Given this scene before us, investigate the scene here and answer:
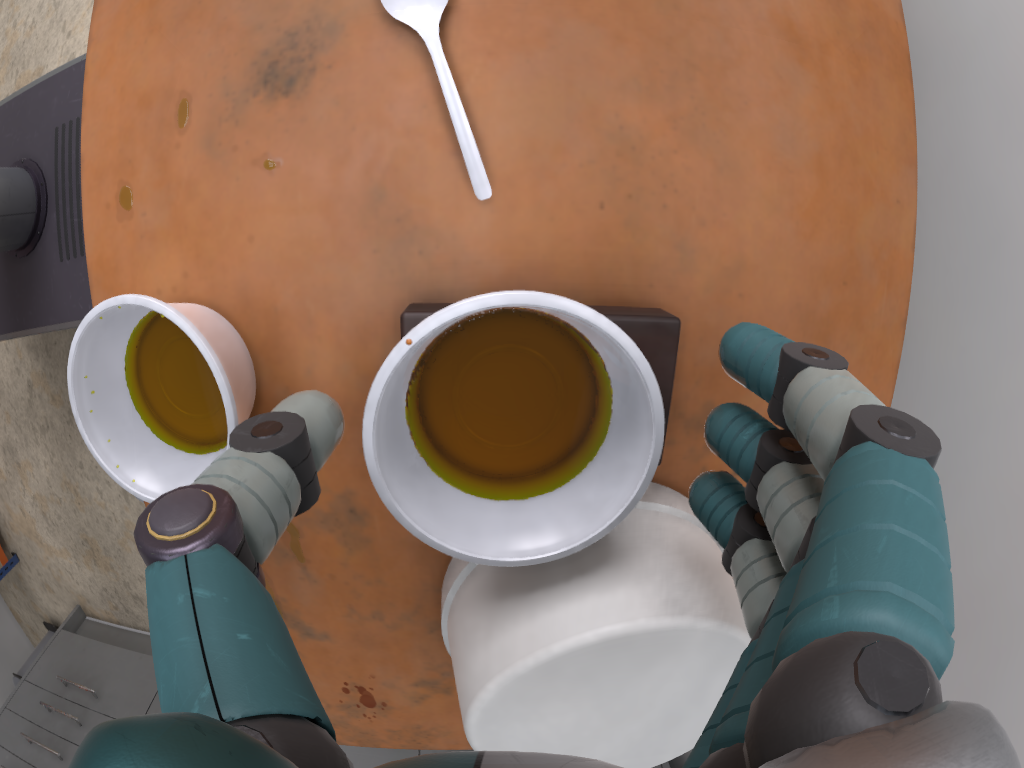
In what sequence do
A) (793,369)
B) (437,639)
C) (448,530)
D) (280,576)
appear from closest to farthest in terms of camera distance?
(793,369), (448,530), (280,576), (437,639)

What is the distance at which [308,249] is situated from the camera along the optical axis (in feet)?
0.776

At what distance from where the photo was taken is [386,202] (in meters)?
0.232

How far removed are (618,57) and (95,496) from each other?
1.685 meters

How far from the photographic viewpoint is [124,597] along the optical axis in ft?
3.984

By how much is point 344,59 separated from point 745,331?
0.773ft

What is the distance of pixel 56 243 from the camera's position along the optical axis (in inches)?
23.73

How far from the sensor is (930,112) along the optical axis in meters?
0.320

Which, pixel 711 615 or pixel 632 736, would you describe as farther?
pixel 632 736

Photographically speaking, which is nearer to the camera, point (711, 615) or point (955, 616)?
point (711, 615)

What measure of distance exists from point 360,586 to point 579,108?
33.2cm

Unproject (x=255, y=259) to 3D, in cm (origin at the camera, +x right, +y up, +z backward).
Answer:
(-14.1, 6.9, -23.5)

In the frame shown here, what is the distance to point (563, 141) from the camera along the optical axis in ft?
0.748

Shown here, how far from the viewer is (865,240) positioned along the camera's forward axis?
0.253 m

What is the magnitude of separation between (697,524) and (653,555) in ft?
0.196

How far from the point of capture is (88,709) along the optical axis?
833 millimetres

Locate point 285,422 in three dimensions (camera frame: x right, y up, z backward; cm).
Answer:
(-8.6, -1.5, -17.0)

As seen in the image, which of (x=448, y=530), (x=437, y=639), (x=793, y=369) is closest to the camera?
(x=793, y=369)

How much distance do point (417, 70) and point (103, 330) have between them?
0.219 meters

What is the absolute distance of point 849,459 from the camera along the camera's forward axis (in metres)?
0.092

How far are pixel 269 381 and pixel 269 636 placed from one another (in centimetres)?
19.9

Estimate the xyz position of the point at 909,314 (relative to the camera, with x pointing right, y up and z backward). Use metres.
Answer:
(0.451, 0.079, -0.415)

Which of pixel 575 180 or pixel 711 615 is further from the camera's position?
pixel 575 180
